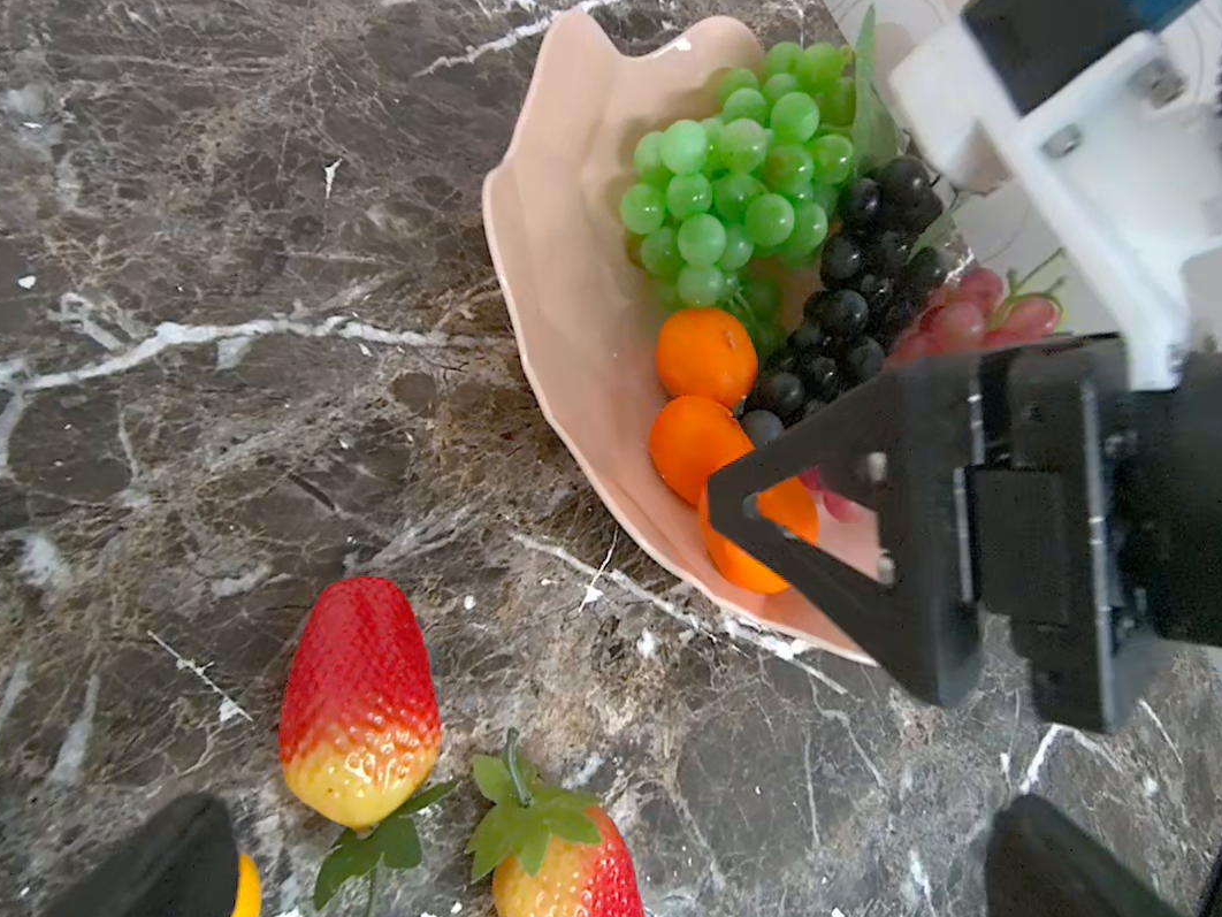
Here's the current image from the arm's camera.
Scanning the photo from its right edge to its left, does the centre come after or before the red strawberry @ (360,716)?
a) after
b) before
-> b) before
If this were one lens of a stereo pair, which would show the larger disparity between left and right images: the red strawberry @ (360,716) or the orange @ (705,352)?
a) the orange
b) the red strawberry
-> b) the red strawberry
If the robot grabbed the red-and-yellow strawberry @ (544,841) when it meant to grab the red strawberry @ (360,716), did it err to the right or left?
a) left
b) right
-> b) right
